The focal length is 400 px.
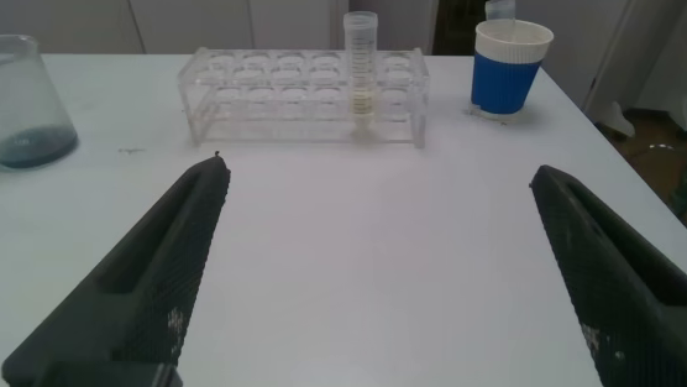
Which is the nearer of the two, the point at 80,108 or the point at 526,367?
the point at 526,367

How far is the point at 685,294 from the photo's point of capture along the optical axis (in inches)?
3.01

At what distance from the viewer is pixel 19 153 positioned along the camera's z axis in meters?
0.377

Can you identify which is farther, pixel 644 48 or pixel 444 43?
pixel 444 43

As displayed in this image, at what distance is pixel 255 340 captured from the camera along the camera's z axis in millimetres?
252

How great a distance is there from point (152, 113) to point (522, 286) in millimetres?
430

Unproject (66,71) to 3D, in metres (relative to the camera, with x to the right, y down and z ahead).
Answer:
(-0.394, -0.174, 0.568)

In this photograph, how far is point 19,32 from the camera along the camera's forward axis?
3.966 ft

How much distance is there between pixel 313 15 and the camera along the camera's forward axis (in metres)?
1.095

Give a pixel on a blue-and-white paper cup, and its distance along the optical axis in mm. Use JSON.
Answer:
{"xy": [512, 66], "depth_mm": 408}

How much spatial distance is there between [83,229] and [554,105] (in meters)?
0.510

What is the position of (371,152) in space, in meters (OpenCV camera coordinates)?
(0.028, -0.041, 0.402)

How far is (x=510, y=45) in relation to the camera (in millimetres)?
393

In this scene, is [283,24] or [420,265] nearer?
[420,265]

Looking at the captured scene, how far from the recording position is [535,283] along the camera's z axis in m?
0.281

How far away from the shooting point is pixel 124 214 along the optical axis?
33.9 cm

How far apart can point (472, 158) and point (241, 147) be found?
0.763 ft

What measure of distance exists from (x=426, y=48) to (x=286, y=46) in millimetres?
436

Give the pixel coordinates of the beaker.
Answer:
(10, 99)
